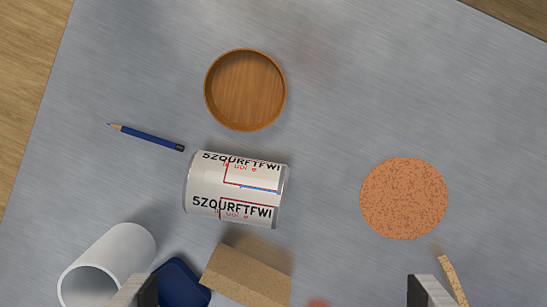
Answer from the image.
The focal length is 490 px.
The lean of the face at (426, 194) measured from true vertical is 90 deg.
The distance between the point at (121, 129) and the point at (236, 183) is 16.5 cm.
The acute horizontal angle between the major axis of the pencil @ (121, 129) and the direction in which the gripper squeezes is 18 deg.
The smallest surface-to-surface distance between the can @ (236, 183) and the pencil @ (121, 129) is 2.0 cm.
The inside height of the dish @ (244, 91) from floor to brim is 1.7 cm.
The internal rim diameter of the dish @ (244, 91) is 9.0 cm.
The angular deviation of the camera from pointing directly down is 14 deg.
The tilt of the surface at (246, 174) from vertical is 42 deg.
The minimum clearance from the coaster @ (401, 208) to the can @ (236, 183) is 8.7 cm.
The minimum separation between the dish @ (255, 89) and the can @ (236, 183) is 2.8 cm.
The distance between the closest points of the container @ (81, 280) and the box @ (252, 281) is 7.0 cm.
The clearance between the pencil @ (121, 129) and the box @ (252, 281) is 12.1 cm.
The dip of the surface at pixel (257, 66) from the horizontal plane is 0 deg.
